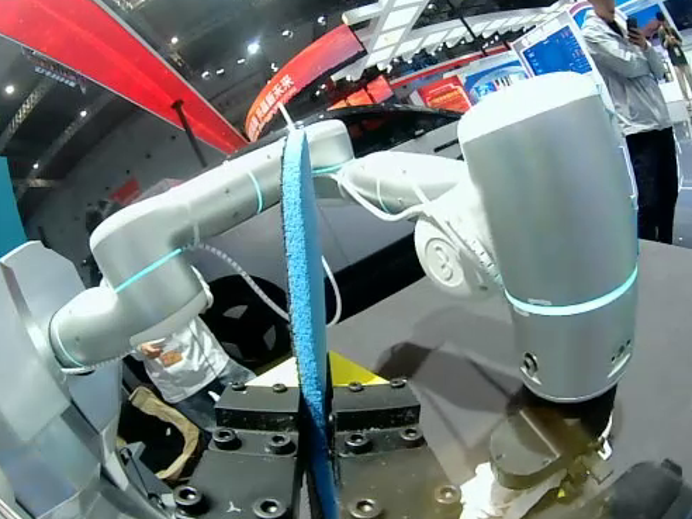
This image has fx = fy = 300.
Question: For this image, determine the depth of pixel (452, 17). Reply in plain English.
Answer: It's about 5.4 meters away.

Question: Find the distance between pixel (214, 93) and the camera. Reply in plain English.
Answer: It's about 5.4 meters away.

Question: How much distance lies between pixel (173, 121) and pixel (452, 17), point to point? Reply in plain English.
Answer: Estimated: 7.2 meters.

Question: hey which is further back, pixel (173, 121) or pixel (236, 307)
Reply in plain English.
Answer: Pixel (173, 121) is further away.

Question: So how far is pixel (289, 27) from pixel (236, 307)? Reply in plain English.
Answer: I'd say 5.6 meters.

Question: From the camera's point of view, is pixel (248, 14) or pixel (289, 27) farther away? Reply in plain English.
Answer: Pixel (289, 27), I'd say.

